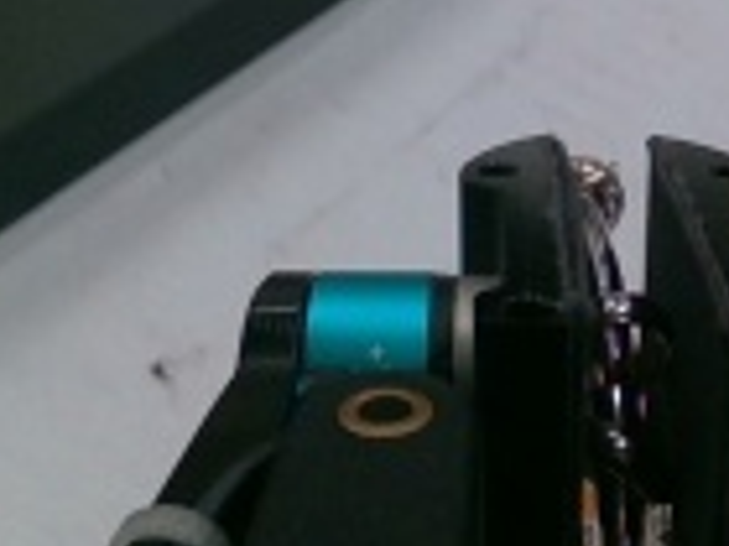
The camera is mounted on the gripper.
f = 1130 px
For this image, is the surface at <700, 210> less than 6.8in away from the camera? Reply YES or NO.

YES

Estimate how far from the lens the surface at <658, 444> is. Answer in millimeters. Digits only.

93

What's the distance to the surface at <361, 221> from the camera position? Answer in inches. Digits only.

11.2

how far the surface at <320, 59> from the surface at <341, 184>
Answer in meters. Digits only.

0.044

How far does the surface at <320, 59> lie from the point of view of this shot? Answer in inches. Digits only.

12.4

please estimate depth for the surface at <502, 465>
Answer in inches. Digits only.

3.3

